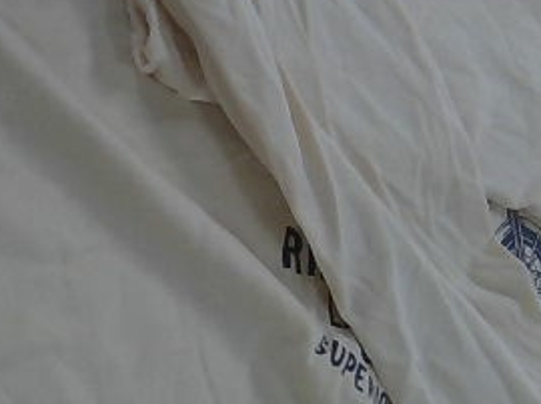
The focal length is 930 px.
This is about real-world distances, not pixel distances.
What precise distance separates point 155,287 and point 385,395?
9.9 cm

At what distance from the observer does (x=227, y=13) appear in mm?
291

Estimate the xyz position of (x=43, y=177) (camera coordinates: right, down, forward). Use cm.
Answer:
(-6.4, -0.7, 26.1)

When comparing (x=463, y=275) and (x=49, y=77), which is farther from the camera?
(x=463, y=275)

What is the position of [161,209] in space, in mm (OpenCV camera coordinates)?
(-33, 2, 281)

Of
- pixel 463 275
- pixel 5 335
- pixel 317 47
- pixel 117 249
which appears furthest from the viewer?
pixel 463 275

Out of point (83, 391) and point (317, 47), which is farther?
point (317, 47)

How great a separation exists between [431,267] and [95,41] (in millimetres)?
147

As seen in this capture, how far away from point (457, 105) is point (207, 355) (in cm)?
16.9

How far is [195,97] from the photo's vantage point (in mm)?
302

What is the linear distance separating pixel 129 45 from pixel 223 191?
0.182 ft

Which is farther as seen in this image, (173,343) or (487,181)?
(487,181)

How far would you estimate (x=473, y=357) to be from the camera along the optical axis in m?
0.358

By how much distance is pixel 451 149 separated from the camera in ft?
1.245

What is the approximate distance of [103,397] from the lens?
26.2cm

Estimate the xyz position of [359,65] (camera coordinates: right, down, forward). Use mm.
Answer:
(32, -50, 355)

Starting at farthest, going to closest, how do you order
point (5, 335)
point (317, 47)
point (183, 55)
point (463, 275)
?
point (463, 275), point (317, 47), point (183, 55), point (5, 335)

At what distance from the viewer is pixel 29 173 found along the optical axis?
10.17 inches

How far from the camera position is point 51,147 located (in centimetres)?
26.4

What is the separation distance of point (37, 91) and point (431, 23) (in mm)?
194

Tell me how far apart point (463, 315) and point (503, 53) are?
0.446 ft

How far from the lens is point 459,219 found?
1.259ft

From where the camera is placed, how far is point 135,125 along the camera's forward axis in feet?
0.948
